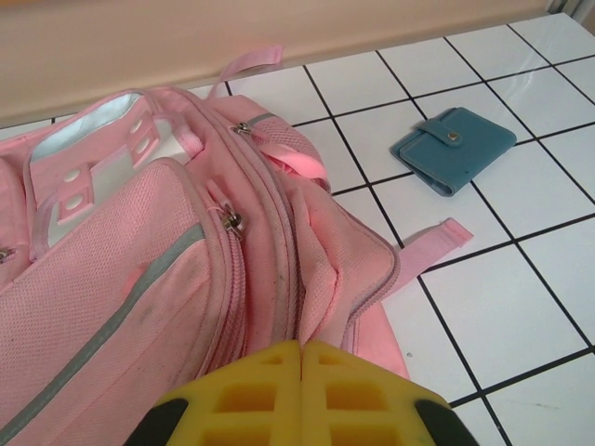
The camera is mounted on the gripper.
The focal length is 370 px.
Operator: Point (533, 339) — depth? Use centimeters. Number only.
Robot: 28.5
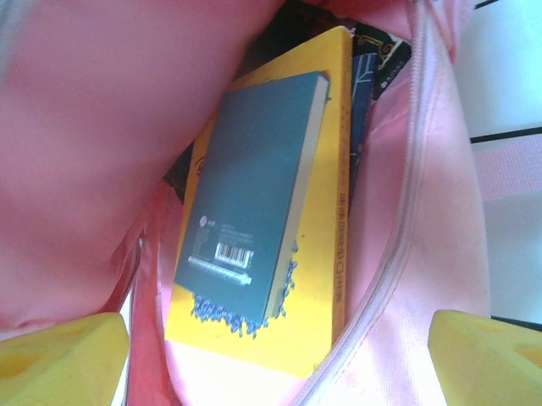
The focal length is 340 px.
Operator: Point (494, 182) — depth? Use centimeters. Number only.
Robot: 18.1
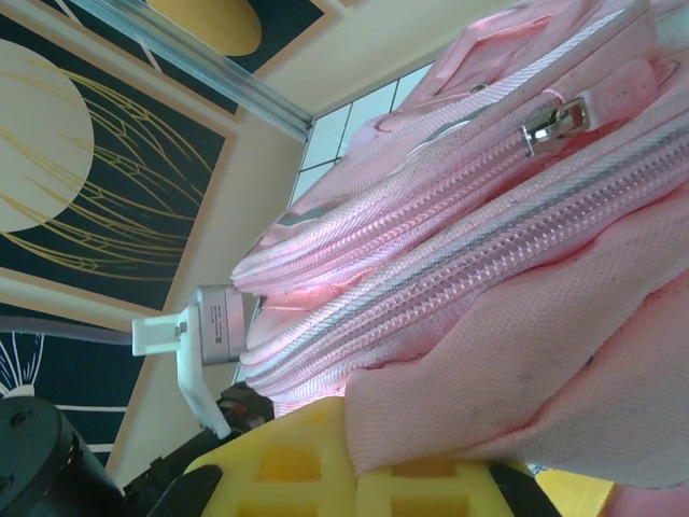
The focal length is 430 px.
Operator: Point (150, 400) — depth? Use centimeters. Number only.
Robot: 63.9
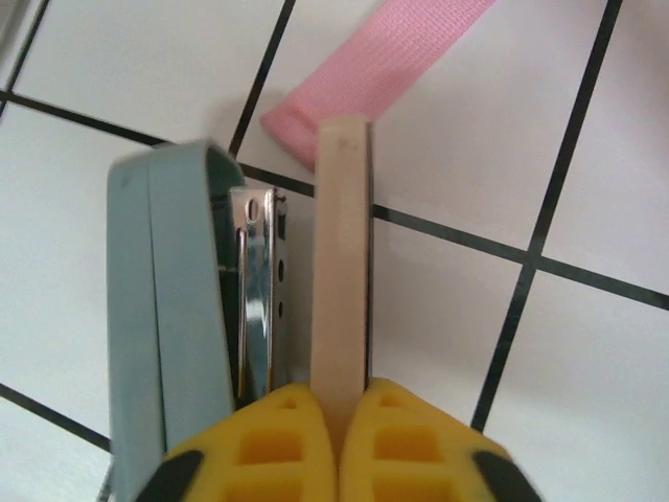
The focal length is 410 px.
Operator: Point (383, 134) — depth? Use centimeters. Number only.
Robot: 12.9
